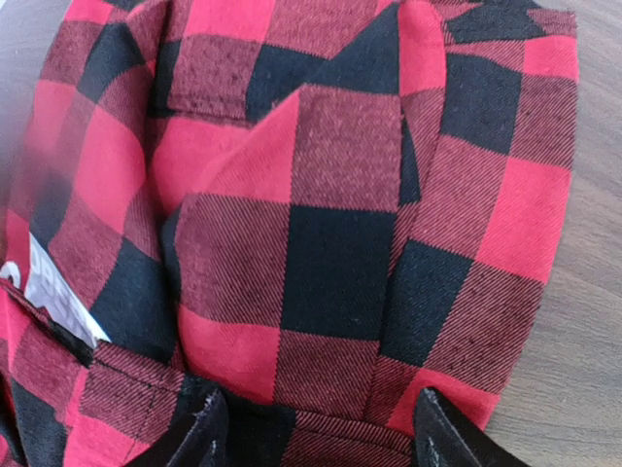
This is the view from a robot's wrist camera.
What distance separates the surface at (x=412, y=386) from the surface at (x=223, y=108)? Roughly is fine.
116 millimeters

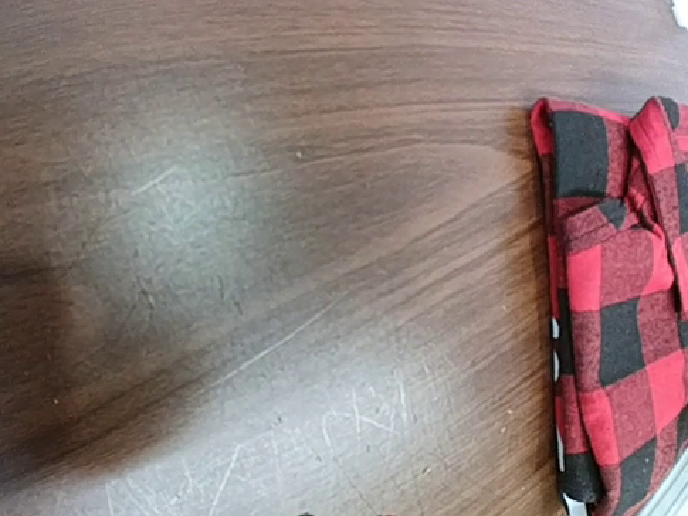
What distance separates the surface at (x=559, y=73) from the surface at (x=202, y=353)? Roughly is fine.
213 millimeters

